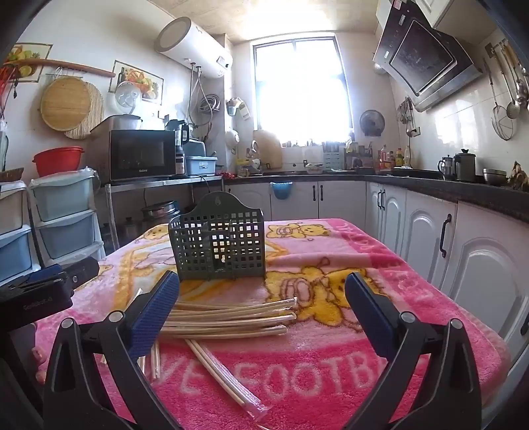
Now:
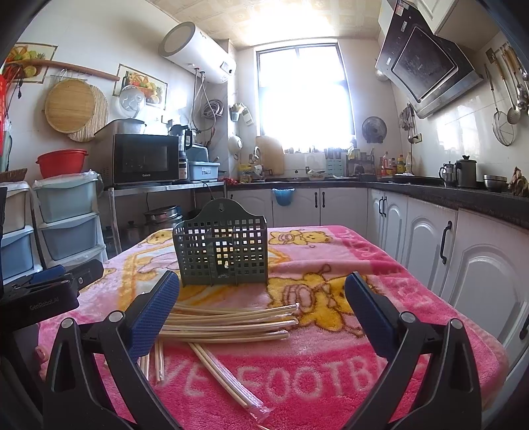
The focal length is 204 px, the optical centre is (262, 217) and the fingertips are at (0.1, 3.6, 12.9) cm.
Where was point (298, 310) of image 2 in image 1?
[296, 304]
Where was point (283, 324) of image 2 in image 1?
[281, 319]
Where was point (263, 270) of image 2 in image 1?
[261, 263]
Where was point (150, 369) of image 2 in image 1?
[146, 366]
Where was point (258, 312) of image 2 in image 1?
[255, 307]
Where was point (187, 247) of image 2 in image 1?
[183, 241]
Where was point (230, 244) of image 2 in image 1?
[226, 238]
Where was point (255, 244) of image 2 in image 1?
[252, 237]
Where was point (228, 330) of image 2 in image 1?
[225, 326]
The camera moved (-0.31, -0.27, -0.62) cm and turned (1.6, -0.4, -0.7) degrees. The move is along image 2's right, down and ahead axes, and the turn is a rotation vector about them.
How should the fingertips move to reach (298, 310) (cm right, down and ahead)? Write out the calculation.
In image 1: (296, 304)
Lens distortion: small
With the camera's turn undone = (296, 304) rotated by (-1.6, 0.4, 0.7) degrees = (297, 311)
Disparity in x = 297 − 298 = -1 px, too small to triangulate
Depth ≈ 28.2 cm
Right of the camera ≈ 5.4 cm
Down from the camera ≈ 14.0 cm
From the fingertips = (right, down, depth) − fingertips = (5.4, 14.0, 28.2) − (0.1, 3.6, 12.9) = (5.3, 10.4, 15.3) cm
Between the fingers? no
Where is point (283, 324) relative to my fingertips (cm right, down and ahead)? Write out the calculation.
In image 1: (281, 319)
Lens distortion: too large to triangulate
Depth ≈ 23.5 cm
Right of the camera ≈ 2.7 cm
Down from the camera ≈ 13.7 cm
From the fingertips = (right, down, depth) − fingertips = (2.7, 13.7, 23.5) − (0.1, 3.6, 12.9) = (2.6, 10.1, 10.6) cm
Between the fingers? no
